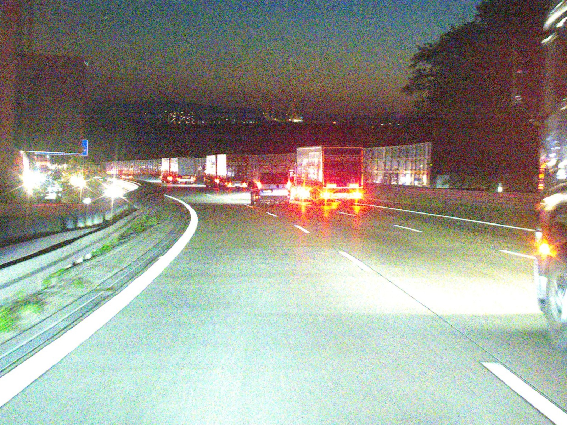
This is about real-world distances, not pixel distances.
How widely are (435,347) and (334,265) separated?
464 inches

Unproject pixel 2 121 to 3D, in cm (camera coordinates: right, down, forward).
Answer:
(-525, -169, 2265)

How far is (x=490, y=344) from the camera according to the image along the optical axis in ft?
39.2

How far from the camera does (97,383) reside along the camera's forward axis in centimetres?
959

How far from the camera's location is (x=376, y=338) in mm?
12470

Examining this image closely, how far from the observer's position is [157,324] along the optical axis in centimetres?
1366

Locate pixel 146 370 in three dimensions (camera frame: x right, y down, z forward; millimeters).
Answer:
(-1155, 1325, 10210)

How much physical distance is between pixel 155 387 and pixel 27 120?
13.1m

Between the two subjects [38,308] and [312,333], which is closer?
[312,333]

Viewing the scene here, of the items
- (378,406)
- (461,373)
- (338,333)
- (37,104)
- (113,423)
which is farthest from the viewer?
(37,104)

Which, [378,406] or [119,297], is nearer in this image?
[378,406]

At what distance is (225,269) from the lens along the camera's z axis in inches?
886

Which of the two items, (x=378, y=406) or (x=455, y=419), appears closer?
(x=455, y=419)

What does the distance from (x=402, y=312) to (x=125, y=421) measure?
7.31 m

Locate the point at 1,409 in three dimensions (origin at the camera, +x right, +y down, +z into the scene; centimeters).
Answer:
(-196, 137, 846)

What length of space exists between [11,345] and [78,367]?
1774 millimetres

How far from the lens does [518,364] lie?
1056 centimetres

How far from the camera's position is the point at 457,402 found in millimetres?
8739

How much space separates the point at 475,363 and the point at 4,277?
470cm

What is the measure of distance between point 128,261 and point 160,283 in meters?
5.06

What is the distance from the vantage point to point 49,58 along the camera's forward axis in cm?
2253

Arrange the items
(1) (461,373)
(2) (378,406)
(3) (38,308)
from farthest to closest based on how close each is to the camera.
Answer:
(3) (38,308), (1) (461,373), (2) (378,406)

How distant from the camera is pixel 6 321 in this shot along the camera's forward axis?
12577 millimetres
